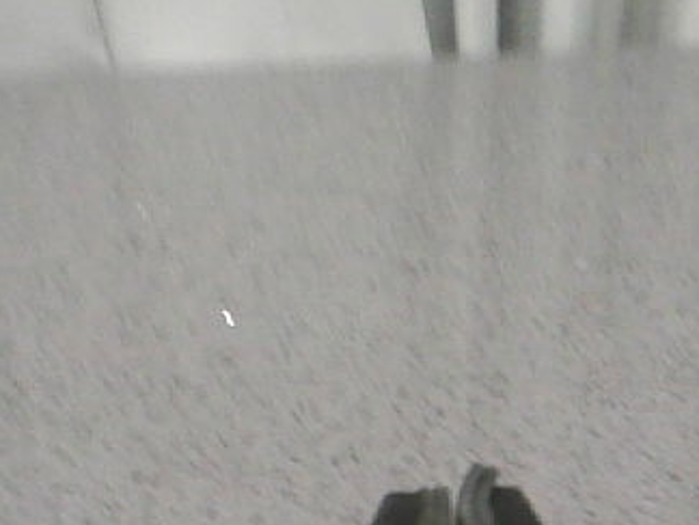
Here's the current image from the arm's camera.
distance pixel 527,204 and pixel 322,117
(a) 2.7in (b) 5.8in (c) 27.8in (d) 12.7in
(b) 5.8in

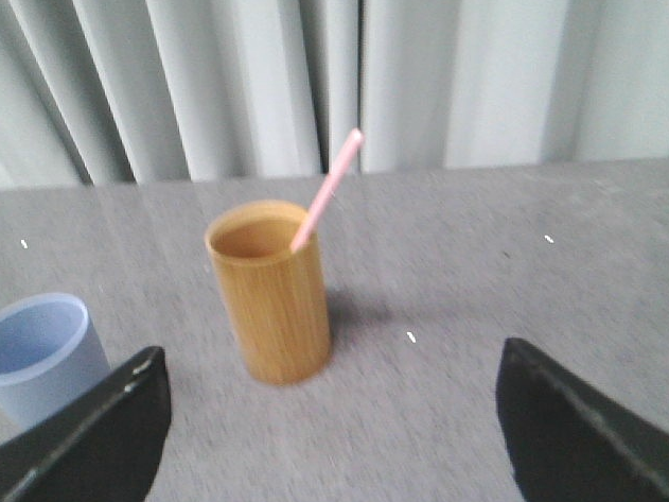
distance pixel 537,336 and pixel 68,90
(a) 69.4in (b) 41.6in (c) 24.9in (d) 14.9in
(c) 24.9in

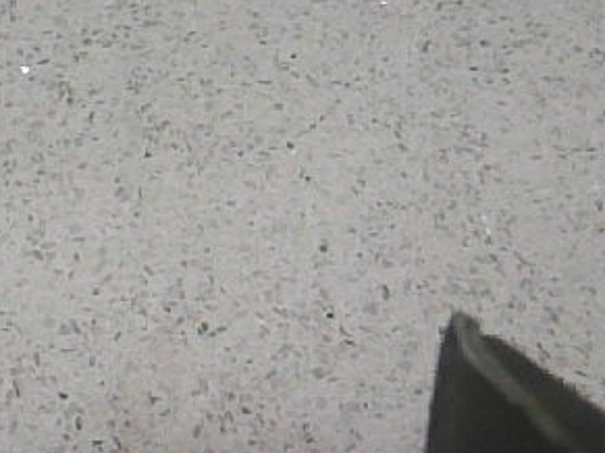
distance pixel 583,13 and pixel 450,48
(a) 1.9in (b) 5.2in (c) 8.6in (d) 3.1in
(a) 1.9in

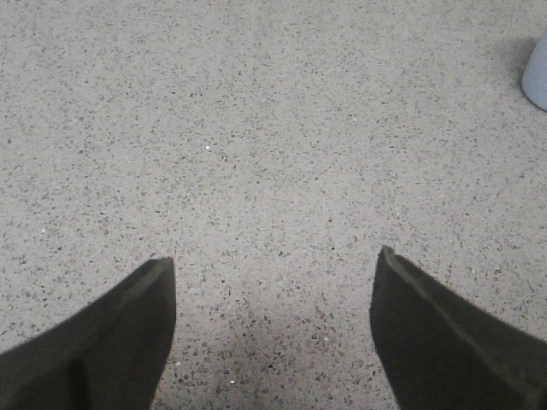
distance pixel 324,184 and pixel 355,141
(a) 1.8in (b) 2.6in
(a) 1.8in

